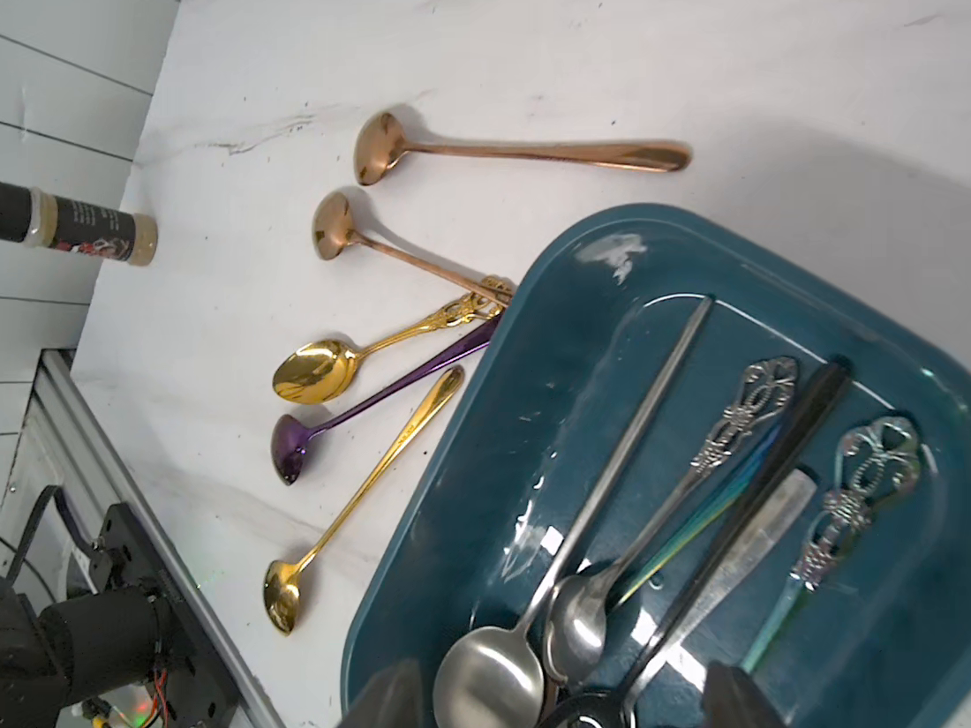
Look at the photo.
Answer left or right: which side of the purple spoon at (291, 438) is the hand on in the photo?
right
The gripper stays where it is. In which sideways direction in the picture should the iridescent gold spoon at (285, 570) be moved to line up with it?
right
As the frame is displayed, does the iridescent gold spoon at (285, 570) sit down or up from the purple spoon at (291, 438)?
down
